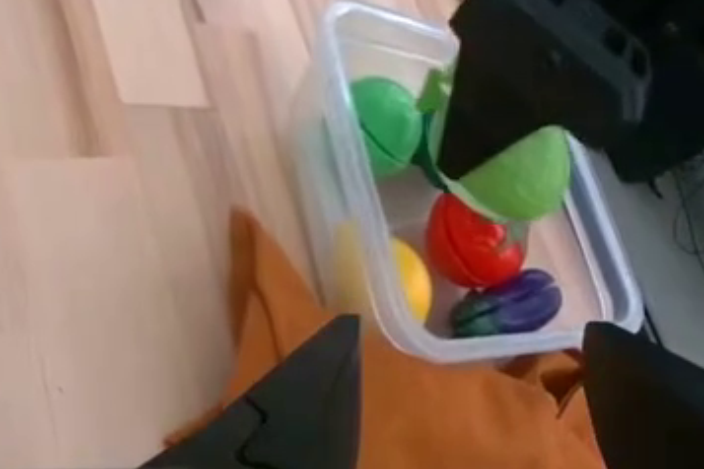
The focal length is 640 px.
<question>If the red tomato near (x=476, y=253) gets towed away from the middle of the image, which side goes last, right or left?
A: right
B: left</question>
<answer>B</answer>
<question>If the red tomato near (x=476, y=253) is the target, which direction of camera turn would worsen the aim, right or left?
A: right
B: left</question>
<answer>B</answer>
